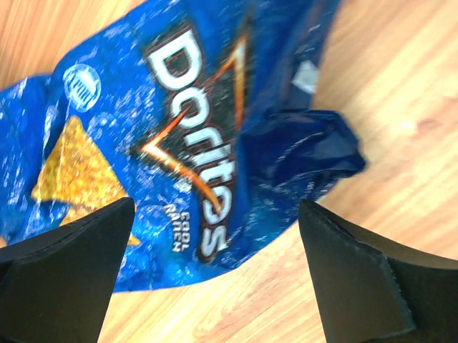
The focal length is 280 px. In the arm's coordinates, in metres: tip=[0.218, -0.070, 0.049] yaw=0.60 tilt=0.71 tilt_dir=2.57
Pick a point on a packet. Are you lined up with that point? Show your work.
Packet: pixel (177, 111)
Spot straight below the gripper: (231, 190)
Gap right in the picture ≈ -0.034 m
Gap up in the picture ≈ 0.049 m
Picture right, in the arm's axes = (cos(yaw), sin(yaw)) = (cos(0.60), sin(0.60)) = (0.825, 0.565)
Picture up, in the arm's axes = (-sin(yaw), cos(yaw)) = (-0.565, 0.825)
Move = gap right · picture right + gap up · picture up = -0.034 · (0.825, 0.565) + 0.049 · (-0.565, 0.825) = (-0.056, 0.021) m
Target = tip + move = (0.218, -0.070) + (-0.056, 0.021) = (0.162, -0.049) m
Length of the move = √((-0.056)² + 0.021²) = 0.060 m
Lined up (within 0.02 m)? 0.060 ≥ 0.02, so no
